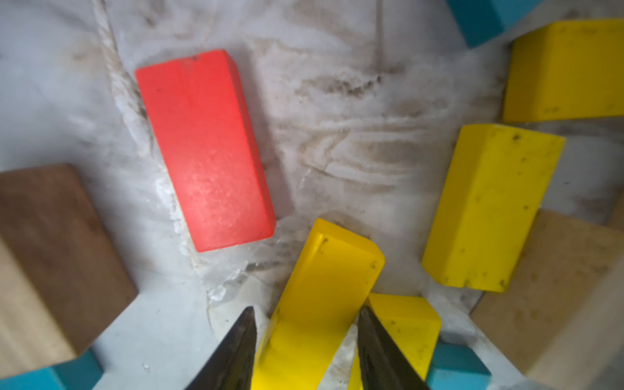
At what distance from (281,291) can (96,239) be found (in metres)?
0.077

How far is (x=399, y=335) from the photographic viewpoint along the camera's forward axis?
3.69 inches

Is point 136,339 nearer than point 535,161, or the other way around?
point 535,161

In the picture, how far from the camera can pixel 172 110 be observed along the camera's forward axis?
6.9 cm

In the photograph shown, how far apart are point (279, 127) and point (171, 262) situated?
0.073m

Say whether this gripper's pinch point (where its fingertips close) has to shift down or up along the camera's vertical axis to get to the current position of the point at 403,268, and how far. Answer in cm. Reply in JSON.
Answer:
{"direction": "up", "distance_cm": 1.8}

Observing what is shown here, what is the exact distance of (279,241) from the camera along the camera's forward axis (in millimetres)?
97

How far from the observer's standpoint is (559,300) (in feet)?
0.269

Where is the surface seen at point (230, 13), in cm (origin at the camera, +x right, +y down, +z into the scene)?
(-2.7, -5.9, 7.6)

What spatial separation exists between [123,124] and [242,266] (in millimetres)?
70

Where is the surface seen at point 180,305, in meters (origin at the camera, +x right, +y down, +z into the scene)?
(-0.059, 0.048, 0.102)

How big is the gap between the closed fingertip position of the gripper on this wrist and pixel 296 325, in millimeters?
7

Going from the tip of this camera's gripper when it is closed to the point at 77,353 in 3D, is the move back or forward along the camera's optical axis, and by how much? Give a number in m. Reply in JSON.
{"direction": "back", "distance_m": 0.022}

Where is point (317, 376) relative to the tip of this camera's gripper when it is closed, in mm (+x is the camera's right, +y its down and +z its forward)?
(4, 24, 1)

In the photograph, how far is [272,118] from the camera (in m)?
0.085

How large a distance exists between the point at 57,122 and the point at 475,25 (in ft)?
0.507

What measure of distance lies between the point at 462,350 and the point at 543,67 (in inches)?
4.72

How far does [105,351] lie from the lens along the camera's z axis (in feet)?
0.349

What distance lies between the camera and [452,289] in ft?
0.350

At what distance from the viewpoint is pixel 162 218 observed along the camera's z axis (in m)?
0.092

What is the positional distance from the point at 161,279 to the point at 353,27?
4.94 inches

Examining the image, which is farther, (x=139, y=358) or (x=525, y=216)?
(x=139, y=358)

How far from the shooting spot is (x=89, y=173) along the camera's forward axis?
0.284 feet

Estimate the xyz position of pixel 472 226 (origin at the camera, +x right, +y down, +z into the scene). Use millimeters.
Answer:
(63, 11, 83)
